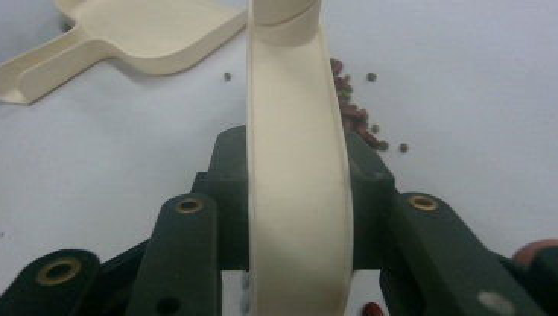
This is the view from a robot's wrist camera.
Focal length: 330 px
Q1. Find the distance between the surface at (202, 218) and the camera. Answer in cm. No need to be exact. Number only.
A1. 7

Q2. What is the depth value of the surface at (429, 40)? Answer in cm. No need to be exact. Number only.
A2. 24

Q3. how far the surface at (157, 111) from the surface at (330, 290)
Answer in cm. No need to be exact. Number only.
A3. 18

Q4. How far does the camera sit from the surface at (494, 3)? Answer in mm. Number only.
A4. 267

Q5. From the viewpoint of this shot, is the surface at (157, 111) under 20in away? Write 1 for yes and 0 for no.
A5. 1

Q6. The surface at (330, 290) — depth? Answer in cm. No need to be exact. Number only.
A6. 8

